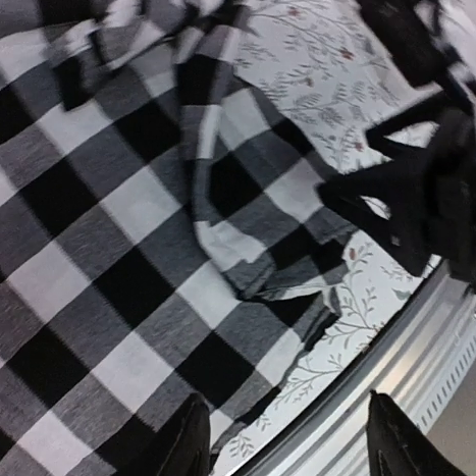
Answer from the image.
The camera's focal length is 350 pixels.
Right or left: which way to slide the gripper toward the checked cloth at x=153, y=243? left
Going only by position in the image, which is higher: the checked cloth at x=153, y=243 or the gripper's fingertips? the checked cloth at x=153, y=243
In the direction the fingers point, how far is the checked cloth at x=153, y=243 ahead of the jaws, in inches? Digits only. 5.1
